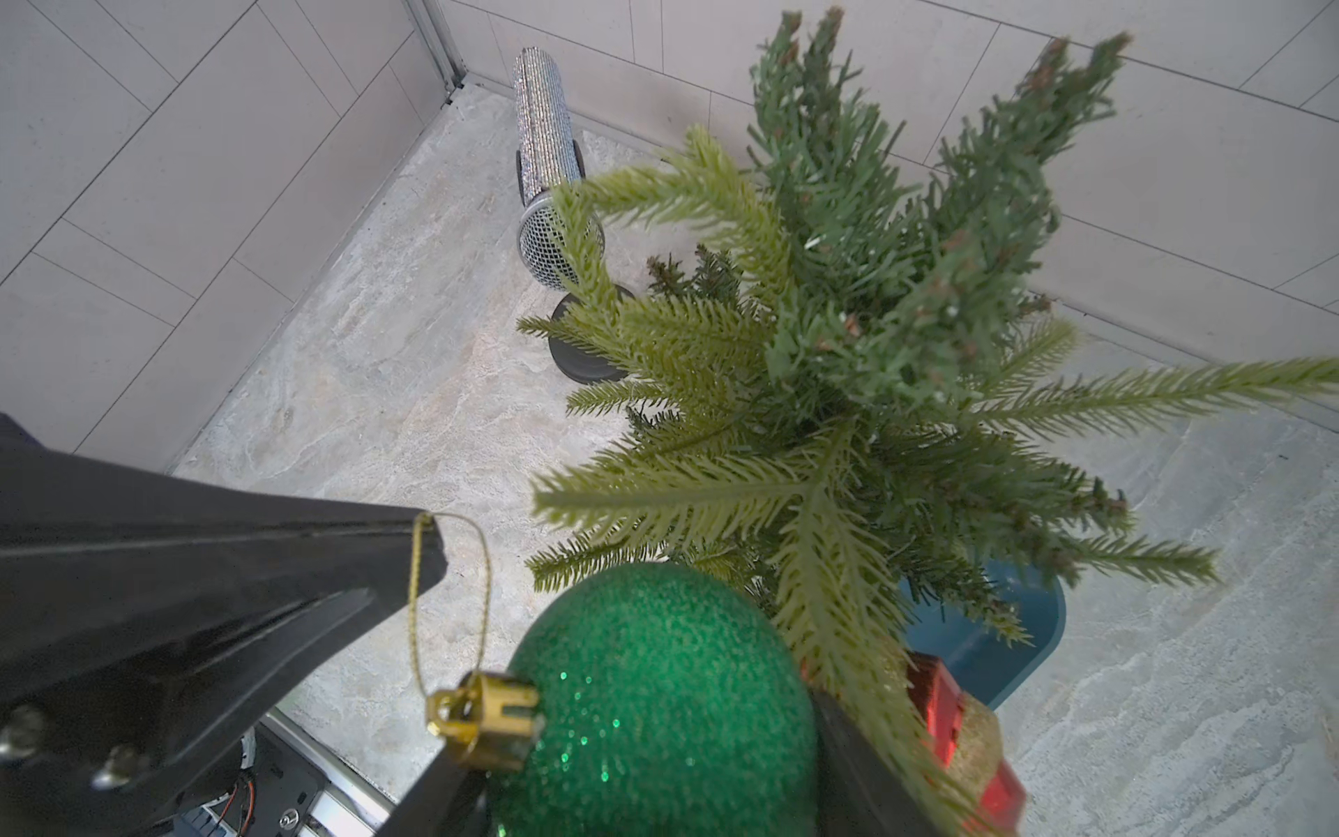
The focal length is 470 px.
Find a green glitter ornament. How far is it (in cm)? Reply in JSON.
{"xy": [676, 745], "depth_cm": 6.5}
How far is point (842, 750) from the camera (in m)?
0.069
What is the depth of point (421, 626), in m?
0.471
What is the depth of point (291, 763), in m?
0.440
